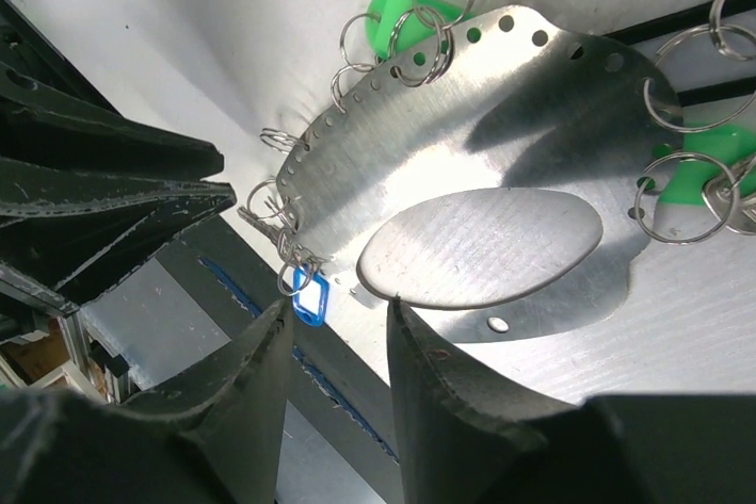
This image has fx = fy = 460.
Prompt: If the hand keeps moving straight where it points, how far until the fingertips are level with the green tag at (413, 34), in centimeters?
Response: Around 6.5 centimeters to go.

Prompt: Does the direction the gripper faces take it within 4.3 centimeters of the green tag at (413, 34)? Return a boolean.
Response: false

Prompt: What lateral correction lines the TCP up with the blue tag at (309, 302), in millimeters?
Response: Just about 18 millimeters to the left.

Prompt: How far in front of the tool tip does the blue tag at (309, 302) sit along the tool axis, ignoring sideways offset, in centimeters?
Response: That'd be 6.8 centimeters.

